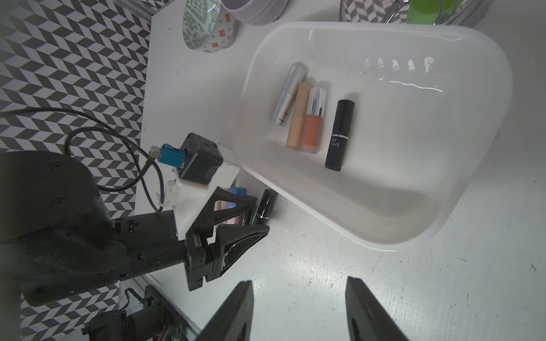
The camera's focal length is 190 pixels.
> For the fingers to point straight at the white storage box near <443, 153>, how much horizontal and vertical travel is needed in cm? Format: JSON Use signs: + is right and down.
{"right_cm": 14.3, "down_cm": -2.7}
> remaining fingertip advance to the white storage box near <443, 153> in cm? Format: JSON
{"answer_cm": 11.2}
